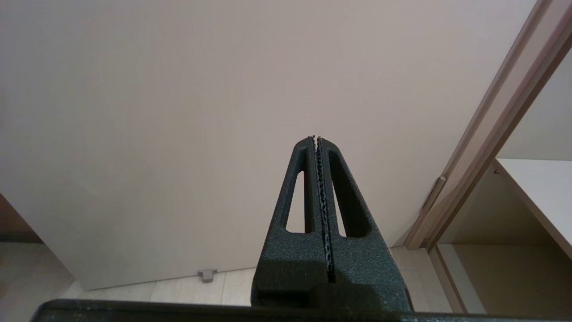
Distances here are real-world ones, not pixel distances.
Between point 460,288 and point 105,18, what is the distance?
2.990ft

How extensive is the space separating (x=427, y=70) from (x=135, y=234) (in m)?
0.601

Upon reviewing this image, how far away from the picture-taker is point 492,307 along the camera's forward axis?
0.706m

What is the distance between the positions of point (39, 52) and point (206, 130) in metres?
0.205

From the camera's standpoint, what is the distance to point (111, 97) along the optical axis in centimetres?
36.8

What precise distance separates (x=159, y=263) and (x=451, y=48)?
2.329 feet

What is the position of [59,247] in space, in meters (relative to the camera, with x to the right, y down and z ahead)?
(-0.441, 0.167, 0.555)

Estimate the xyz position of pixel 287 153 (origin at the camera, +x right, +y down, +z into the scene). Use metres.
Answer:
(0.000, -0.015, 0.495)

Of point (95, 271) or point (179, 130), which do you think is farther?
point (95, 271)

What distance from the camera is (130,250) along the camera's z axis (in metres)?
0.603

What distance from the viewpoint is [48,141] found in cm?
39.3

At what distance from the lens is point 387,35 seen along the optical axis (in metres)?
0.382

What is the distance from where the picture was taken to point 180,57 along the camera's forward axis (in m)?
0.350

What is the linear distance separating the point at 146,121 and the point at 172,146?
0.054m

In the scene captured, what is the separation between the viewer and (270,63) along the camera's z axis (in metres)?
0.378

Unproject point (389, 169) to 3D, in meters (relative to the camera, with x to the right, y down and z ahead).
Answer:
(0.207, 0.016, 0.586)

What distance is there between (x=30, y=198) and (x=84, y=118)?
0.647ft

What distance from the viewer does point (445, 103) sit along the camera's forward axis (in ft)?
1.600

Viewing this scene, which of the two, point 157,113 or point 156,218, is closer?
point 157,113

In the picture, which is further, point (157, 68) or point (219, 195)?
point (219, 195)

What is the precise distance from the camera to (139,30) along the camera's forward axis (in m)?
0.322
